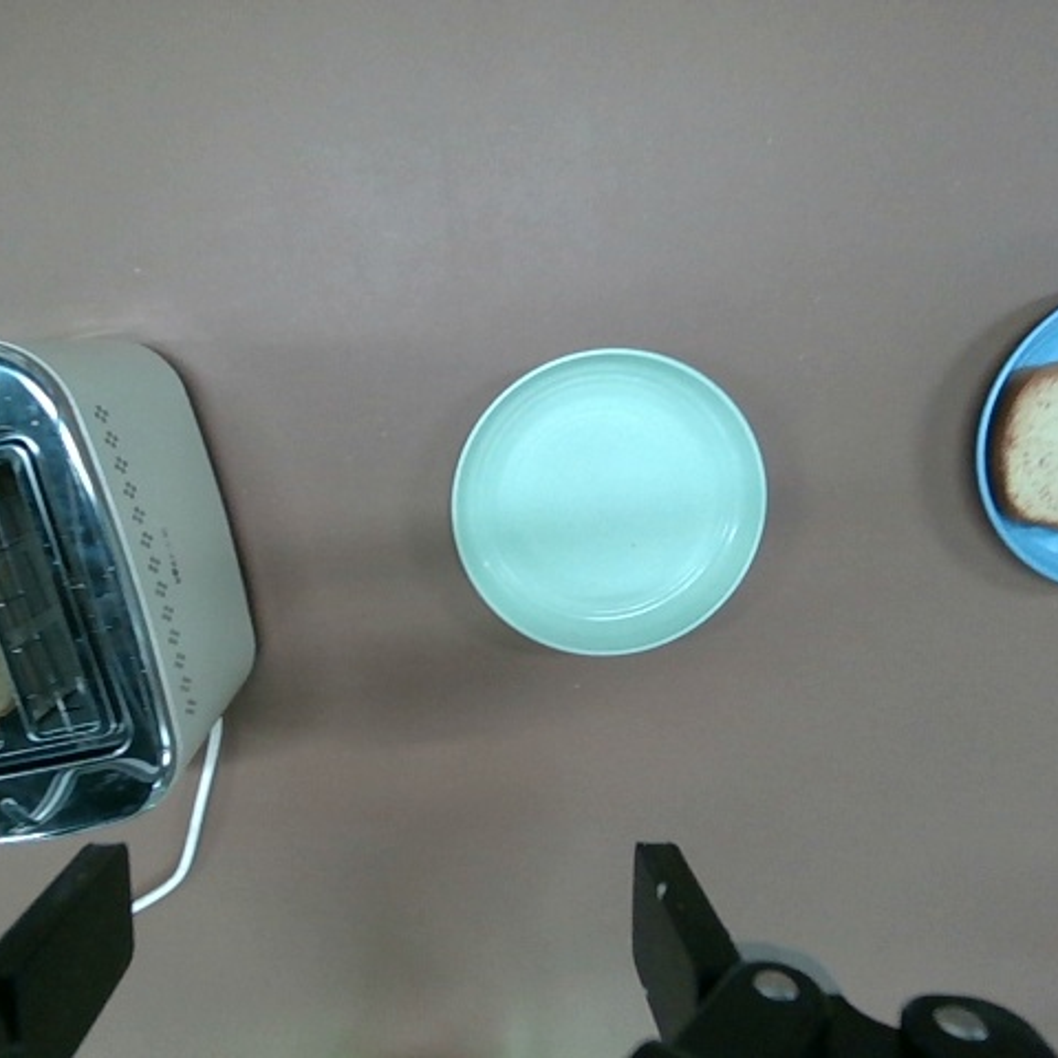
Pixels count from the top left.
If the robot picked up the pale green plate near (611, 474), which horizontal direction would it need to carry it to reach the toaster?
Left
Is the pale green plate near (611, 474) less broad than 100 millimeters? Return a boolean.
False
